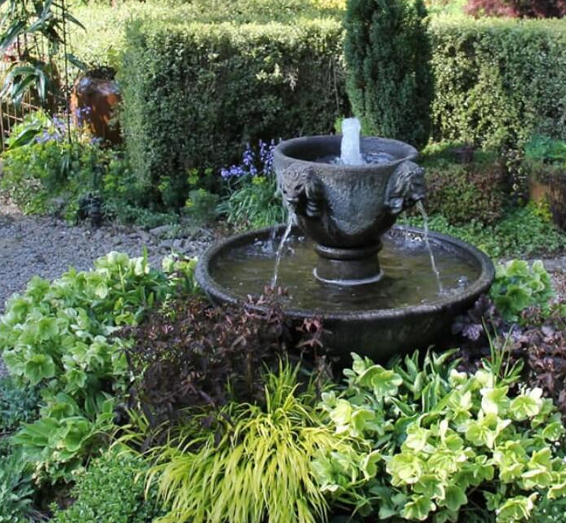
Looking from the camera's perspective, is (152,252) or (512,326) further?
(152,252)

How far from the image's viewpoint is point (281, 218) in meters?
7.35

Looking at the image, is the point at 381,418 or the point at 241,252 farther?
the point at 241,252

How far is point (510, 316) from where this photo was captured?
4.46m

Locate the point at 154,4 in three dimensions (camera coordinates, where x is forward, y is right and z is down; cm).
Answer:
(950, -121, -242)

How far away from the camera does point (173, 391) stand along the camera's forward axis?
12.5 feet

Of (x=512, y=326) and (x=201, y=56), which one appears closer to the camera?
(x=512, y=326)

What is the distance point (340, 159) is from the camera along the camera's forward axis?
4628 mm

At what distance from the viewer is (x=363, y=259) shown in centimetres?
455

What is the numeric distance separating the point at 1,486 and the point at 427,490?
1588 millimetres

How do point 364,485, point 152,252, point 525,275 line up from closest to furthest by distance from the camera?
point 364,485 < point 525,275 < point 152,252

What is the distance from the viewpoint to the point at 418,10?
23.9 feet

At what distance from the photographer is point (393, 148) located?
4675mm

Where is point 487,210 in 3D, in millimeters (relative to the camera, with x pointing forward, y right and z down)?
(7123, 1465, -366)

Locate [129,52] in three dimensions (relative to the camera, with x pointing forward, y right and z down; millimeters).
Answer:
(7816, -1181, -1613)

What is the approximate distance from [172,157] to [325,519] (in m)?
4.72

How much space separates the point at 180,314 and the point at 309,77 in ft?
14.8

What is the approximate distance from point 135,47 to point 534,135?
10.3ft

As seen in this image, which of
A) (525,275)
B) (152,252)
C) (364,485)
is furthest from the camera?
(152,252)

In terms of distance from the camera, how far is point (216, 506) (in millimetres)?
3521

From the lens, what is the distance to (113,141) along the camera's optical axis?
8.85 meters

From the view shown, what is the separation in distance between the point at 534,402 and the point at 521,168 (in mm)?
3925

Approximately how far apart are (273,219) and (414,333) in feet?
11.1
